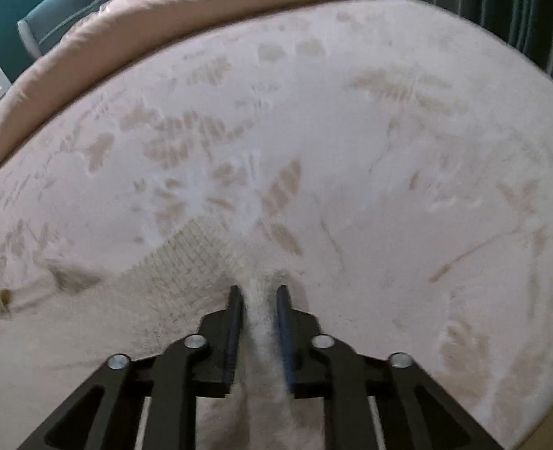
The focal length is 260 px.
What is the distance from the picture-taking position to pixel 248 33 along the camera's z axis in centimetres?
40.9

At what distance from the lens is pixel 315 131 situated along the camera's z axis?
218 mm

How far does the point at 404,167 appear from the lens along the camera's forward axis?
0.600ft

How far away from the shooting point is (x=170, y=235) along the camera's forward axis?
7.41 inches

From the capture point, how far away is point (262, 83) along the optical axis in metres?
0.282

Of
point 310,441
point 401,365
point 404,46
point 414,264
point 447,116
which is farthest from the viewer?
point 404,46

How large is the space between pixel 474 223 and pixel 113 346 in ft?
0.885

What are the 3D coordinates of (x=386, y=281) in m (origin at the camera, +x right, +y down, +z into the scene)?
(0.066, 0.034, 0.142)

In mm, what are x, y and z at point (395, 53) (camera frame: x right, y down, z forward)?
(183, -254, 291)

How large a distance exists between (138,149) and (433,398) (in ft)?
1.060

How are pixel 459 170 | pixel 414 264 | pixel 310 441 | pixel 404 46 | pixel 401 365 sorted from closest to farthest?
pixel 401 365 < pixel 310 441 < pixel 414 264 < pixel 459 170 < pixel 404 46

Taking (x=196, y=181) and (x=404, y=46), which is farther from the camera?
(x=404, y=46)

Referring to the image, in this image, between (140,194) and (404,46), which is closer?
(140,194)

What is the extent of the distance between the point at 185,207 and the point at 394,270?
161 millimetres

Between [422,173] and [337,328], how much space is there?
0.135 m

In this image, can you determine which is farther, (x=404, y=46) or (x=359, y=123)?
(x=404, y=46)

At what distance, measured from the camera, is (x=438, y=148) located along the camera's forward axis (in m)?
0.188

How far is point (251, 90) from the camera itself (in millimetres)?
277

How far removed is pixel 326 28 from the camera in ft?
1.225

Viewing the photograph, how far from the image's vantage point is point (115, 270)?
17.7cm

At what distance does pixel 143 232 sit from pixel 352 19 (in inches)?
21.78

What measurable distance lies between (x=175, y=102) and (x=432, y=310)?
359 millimetres

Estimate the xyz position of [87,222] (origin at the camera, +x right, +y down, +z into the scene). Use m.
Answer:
(-0.195, -0.003, 0.214)
